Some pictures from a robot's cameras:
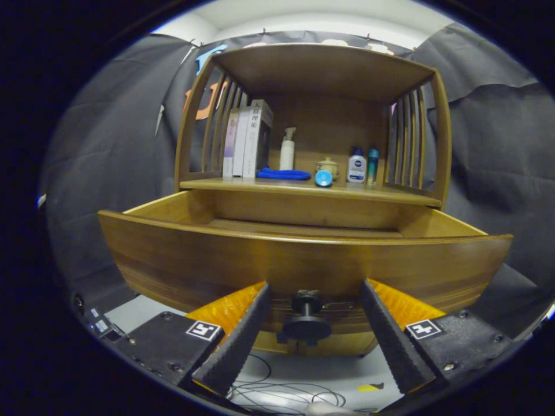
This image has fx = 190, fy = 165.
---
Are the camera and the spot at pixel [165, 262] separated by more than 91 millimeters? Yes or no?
yes
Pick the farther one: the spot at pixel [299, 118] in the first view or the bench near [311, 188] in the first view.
the spot at pixel [299, 118] in the first view
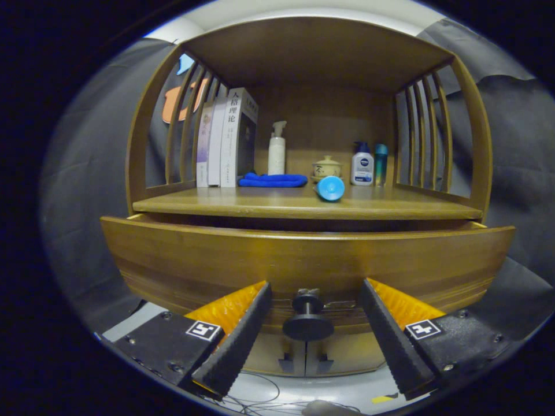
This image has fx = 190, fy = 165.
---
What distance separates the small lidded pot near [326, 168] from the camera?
435 millimeters
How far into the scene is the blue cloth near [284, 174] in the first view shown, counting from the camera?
518 millimeters
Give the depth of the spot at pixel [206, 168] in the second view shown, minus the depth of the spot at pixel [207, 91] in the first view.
-498 millimeters
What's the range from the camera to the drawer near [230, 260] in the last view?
146 millimeters
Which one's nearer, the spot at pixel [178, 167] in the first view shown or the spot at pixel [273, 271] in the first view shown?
the spot at pixel [273, 271] in the first view shown
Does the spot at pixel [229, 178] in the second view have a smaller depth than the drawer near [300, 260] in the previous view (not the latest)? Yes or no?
no
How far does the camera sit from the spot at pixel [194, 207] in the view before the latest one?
389 millimeters
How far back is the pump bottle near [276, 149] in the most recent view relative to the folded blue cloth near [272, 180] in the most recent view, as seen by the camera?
72 millimeters
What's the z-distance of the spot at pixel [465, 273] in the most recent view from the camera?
113 millimeters
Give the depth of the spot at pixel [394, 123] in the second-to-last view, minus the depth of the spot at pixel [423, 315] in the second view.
417 millimeters
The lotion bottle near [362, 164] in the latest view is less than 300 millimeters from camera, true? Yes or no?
no
